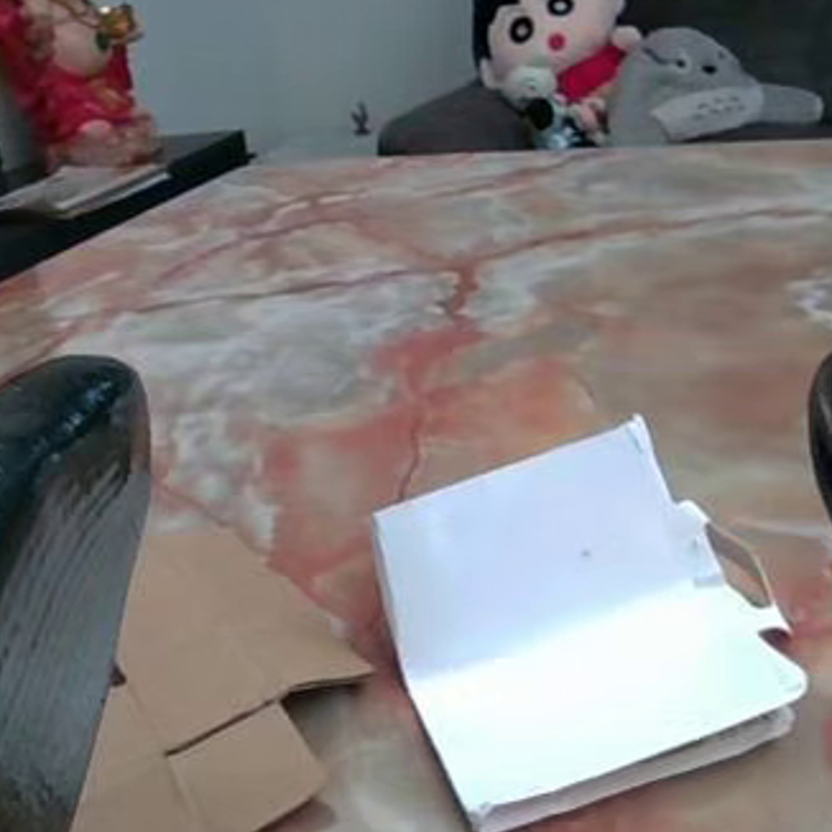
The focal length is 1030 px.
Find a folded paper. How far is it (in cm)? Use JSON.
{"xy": [578, 611], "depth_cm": 27.8}
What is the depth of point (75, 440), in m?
0.08
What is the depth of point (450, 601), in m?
0.28
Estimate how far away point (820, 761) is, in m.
0.24
